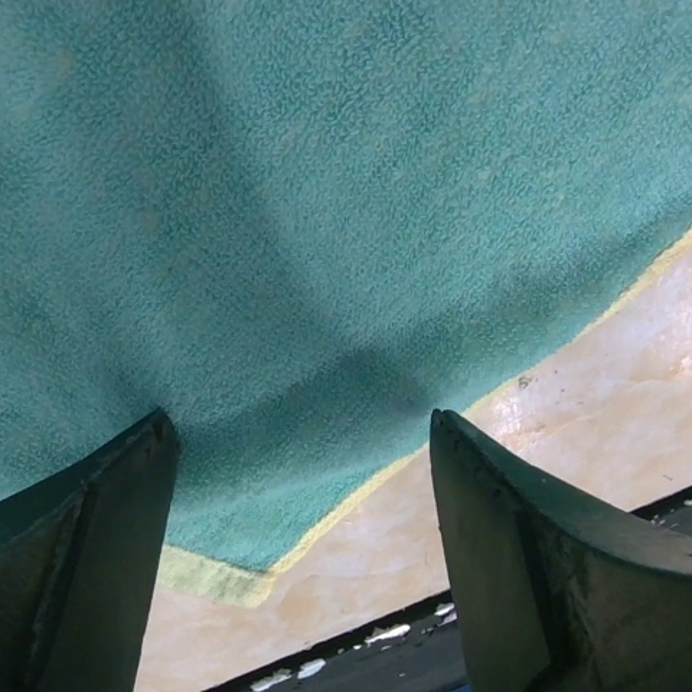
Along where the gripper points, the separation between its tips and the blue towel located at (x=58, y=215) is 0.6 in.
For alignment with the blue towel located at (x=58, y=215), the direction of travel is left.
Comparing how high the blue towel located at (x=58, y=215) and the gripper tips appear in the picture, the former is higher.
